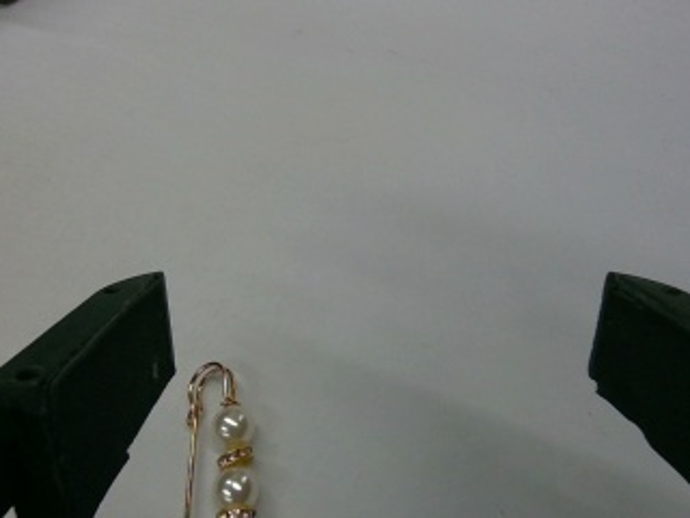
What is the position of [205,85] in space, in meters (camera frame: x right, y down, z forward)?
(-0.071, -0.089, 0.238)

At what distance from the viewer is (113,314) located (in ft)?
0.237

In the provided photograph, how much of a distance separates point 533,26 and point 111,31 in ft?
0.806

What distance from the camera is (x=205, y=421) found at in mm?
136

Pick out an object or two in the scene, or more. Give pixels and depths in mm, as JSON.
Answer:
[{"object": "pin", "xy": [236, 488], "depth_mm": 124}]

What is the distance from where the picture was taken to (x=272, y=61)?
250 mm

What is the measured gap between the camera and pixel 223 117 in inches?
8.72

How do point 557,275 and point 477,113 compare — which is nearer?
point 557,275

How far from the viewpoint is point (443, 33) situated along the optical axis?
0.260 meters

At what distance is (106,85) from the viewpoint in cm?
24.3

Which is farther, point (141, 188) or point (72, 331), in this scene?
point (141, 188)

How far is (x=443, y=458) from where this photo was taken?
0.128 meters

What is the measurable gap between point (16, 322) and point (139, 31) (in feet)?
0.644

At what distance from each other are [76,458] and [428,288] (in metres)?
0.120

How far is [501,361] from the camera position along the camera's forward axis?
0.144 meters

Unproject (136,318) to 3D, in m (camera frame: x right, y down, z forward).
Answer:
(-0.035, 0.010, 0.078)

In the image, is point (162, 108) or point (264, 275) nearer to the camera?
point (264, 275)

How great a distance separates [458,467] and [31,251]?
0.170 m
